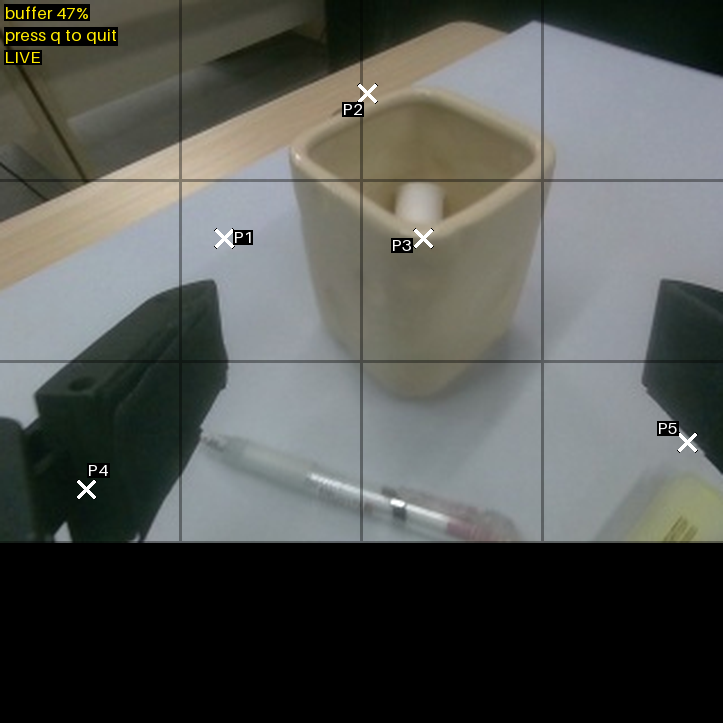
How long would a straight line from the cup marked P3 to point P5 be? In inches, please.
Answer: 6.4 inches
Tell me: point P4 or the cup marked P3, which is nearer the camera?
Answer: point P4
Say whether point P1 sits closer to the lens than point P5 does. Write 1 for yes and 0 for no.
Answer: 0
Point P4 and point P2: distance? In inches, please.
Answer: 18.3 inches
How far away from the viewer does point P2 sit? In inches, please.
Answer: 18.8 inches
